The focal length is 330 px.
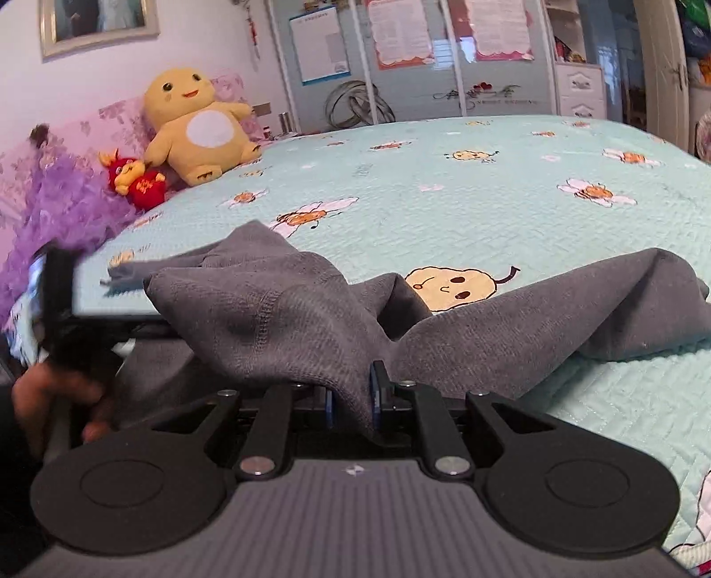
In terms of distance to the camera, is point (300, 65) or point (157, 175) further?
point (300, 65)

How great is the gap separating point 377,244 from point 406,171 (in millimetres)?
356

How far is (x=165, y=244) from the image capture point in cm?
65.4

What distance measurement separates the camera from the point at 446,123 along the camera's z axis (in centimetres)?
122.9

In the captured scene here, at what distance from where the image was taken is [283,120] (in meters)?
2.139

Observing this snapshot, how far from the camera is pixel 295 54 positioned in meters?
2.140

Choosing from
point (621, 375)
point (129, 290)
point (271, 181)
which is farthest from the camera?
point (271, 181)

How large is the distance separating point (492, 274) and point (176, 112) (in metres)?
1.424

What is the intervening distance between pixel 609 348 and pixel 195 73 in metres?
1.705

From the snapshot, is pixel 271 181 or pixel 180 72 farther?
pixel 180 72

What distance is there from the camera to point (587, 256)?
30.9 centimetres

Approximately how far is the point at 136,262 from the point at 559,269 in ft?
2.116

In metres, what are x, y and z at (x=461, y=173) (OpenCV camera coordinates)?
(0.213, -0.241, 0.630)

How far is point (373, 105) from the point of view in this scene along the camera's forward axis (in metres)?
2.255

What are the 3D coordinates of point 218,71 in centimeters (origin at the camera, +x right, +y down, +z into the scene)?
(-90.6, -142.8, 167.6)

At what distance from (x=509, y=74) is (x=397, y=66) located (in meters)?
0.814

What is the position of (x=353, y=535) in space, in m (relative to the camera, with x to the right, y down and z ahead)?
(-0.001, 0.040, 0.043)

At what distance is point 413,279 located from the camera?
342 millimetres

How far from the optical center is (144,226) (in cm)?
85.1

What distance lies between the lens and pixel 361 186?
2.182ft

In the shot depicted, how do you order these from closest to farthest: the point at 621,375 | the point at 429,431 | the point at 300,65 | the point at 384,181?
the point at 429,431
the point at 621,375
the point at 384,181
the point at 300,65

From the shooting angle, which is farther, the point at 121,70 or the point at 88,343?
the point at 121,70

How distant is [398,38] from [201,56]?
1.370 metres
